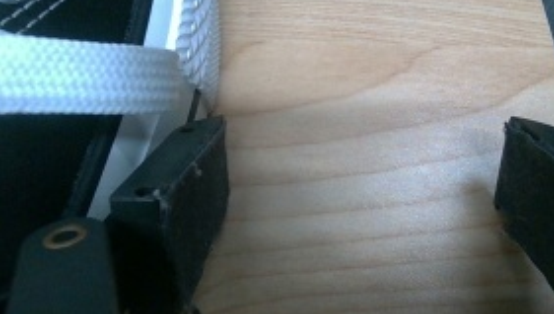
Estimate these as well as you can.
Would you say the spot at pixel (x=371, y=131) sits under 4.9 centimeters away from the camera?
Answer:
no
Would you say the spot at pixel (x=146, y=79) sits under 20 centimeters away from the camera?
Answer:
yes
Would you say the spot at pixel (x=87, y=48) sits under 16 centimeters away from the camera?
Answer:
yes
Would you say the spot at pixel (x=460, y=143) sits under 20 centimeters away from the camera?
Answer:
yes
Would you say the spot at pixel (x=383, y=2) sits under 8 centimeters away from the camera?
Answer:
no
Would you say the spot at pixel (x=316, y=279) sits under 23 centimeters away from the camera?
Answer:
yes
